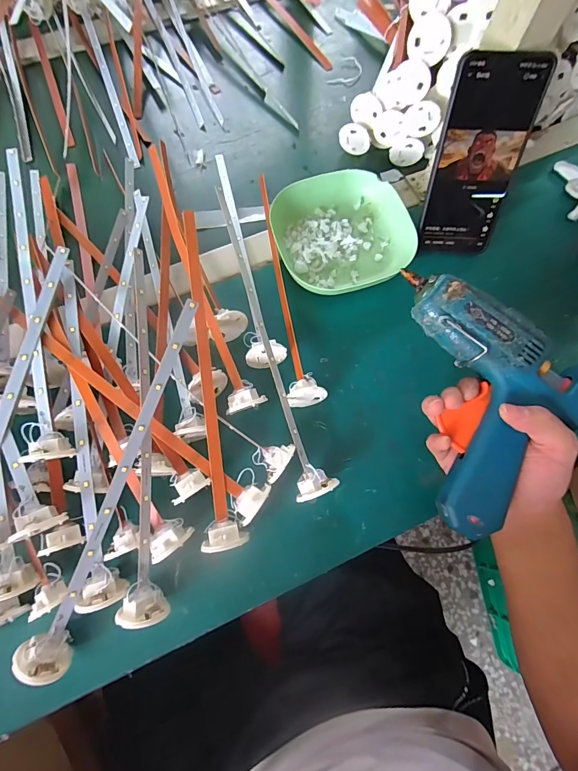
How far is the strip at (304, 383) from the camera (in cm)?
38.3
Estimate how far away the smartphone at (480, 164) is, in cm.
35.2
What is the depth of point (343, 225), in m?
0.38
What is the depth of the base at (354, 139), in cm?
45.4
